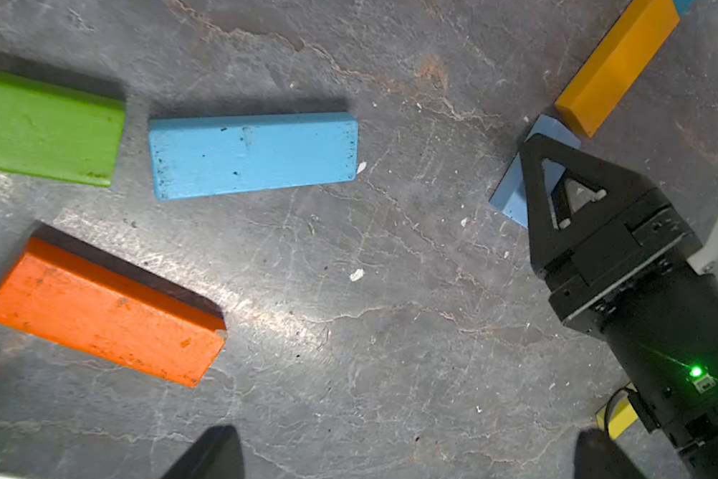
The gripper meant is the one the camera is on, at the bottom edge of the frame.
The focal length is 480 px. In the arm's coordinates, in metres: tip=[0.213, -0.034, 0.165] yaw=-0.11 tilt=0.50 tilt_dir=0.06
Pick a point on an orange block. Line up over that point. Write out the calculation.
Orange block: pixel (60, 297)
Spot straight below the gripper: (249, 192)
Gap right in the picture ≈ -0.077 m
Gap up in the picture ≈ -0.027 m
Picture right, in the arm's axes = (cos(yaw), sin(yaw)) = (cos(-0.11), sin(-0.11)) = (0.994, -0.110)
Picture up, in the arm's axes = (-sin(yaw), cos(yaw)) = (0.110, 0.994)
Move = gap right × picture right + gap up × picture up = -0.077 × (0.994, -0.110) + (-0.027) × (0.110, 0.994) = (-0.080, -0.018) m
Target = tip + move = (0.213, -0.034) + (-0.080, -0.018) = (0.133, -0.052) m
Distance to move = √((-0.080)² + (-0.018)²) = 0.082 m
Lined up before the move (within 0.02 m)? 0.082 ≥ 0.02, so no
